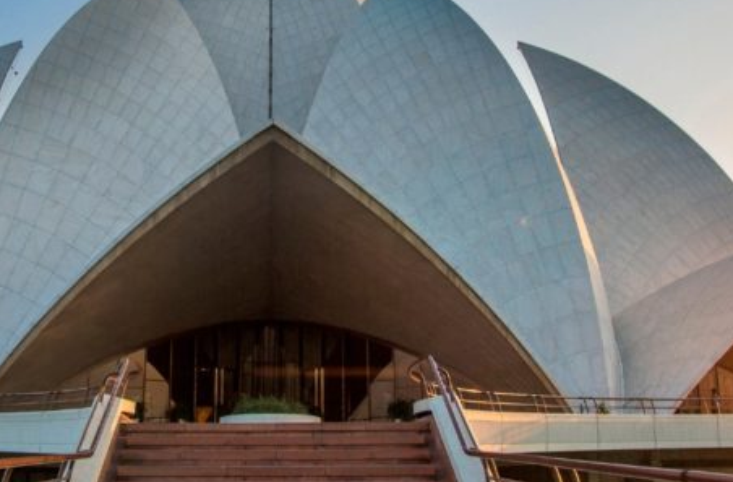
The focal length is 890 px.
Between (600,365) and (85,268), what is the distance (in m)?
12.1

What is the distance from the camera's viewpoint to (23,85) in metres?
21.6

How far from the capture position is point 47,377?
23266 mm

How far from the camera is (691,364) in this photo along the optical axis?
21.3 meters

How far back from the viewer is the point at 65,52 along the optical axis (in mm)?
22191

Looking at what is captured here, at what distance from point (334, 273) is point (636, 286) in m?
8.43

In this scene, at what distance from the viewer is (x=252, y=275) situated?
28307 mm

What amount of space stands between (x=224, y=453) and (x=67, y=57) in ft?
48.9

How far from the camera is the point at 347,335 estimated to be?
102ft

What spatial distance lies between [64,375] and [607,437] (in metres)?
15.4

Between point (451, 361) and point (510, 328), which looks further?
point (451, 361)

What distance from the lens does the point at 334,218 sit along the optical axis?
23.4 m

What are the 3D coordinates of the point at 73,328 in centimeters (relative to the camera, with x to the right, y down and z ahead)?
(-748, 223, 2209)

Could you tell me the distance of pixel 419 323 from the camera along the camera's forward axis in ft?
86.4

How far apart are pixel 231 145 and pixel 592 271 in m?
9.02

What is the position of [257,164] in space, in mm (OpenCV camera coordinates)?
(-2684, -1857, 21329)

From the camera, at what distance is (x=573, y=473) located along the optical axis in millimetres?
6764

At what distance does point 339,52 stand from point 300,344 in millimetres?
11461

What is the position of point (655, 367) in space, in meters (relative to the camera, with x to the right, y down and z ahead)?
(6.68, 2.93, 21.76)

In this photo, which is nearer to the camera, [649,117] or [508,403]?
[508,403]

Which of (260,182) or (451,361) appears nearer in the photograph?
(260,182)
